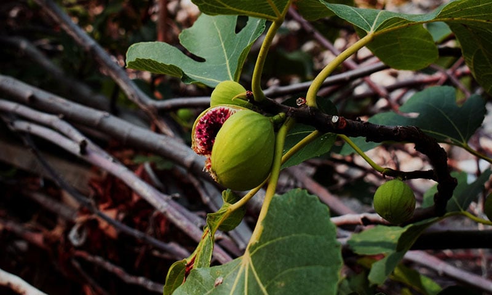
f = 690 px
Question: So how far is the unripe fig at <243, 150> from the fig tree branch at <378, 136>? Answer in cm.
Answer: 9.8cm.

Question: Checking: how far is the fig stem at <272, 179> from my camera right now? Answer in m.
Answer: 0.413m.

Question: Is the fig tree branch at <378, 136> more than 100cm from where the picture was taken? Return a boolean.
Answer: False

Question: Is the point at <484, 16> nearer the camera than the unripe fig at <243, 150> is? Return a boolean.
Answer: False

